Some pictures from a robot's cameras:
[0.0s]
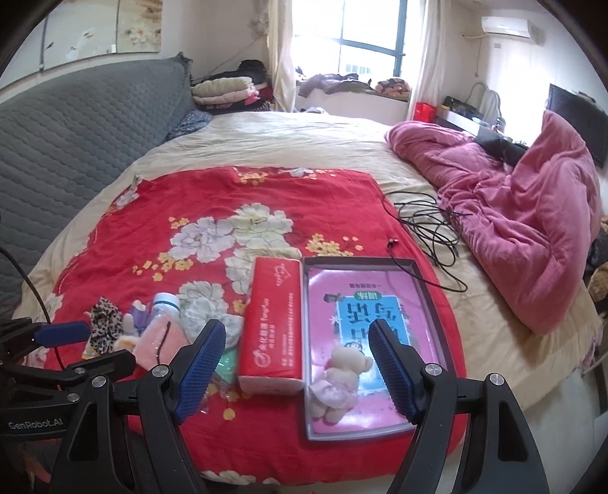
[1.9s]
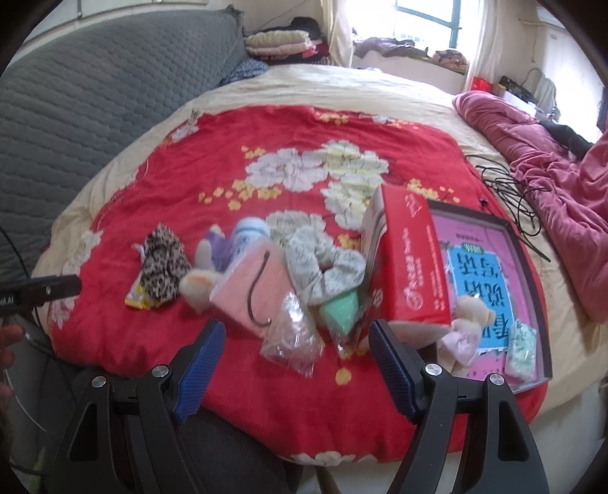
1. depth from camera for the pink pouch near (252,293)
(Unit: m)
The distance between the lens and the pink pouch near (252,293) is 0.228 m.
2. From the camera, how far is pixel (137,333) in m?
In camera coordinates, pixel (137,333) has a depth of 0.217 m.
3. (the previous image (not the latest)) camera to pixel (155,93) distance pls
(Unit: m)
From where the picture was taken, pixel (155,93) is about 1.002 m away.
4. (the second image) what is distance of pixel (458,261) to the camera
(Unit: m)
Pixel (458,261) has a depth from the camera of 0.303 m.
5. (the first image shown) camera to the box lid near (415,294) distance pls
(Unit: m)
As far as I can tell, the box lid near (415,294) is 0.405 m from the camera.
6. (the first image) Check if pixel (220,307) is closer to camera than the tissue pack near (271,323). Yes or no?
no
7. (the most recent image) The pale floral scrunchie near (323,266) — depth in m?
From where the picture was taken, the pale floral scrunchie near (323,266) is about 0.270 m away.
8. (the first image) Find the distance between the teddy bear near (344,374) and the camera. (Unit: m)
Measured from the camera, the teddy bear near (344,374) is 0.263 m away.
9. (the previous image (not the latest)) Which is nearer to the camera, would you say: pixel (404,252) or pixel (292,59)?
Comparing pixel (404,252) and pixel (292,59), the smaller distance from the camera belongs to pixel (404,252).
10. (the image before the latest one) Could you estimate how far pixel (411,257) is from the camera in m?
Pixel (411,257) sits 0.478 m from the camera.
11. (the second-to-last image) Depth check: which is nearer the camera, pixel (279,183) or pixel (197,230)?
Of pixel (197,230) and pixel (279,183), the one nearer the lens is pixel (197,230).
